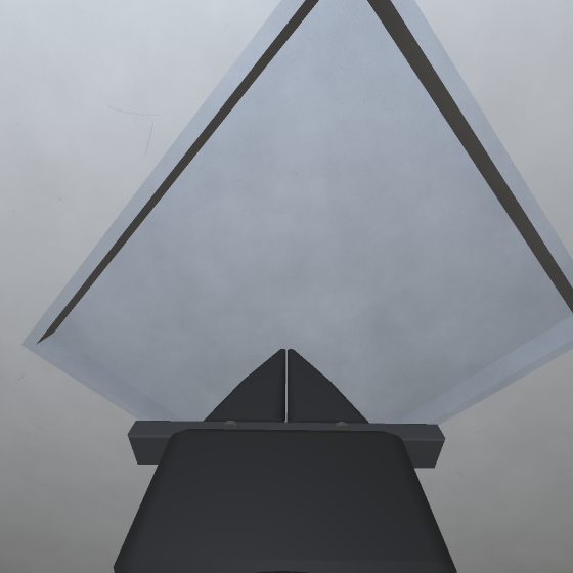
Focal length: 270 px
Is the tray at [322, 236] less than 35 cm away from where the picture was taken? Return a boolean.

True

please estimate depth for the surface at [93, 501]
Use centimetres. Number only.

29.3

what depth is the surface at [75, 234] at
Use centimetres. Number only.

18.1

Figure out whether the surface at [292, 35] or the surface at [361, 379] is nearer the camera.

surface at [292, 35]

Straight-line distance, the tray at [322, 236] to the surface at [292, 35] in centimetres? Number only.

10.5

Using depth, how far is the surface at [351, 221] from the surface at [361, 379] in centimetres? Number only.

12.8

The surface at [351, 221] closer than 9 cm to the lens? Return a boolean.

False

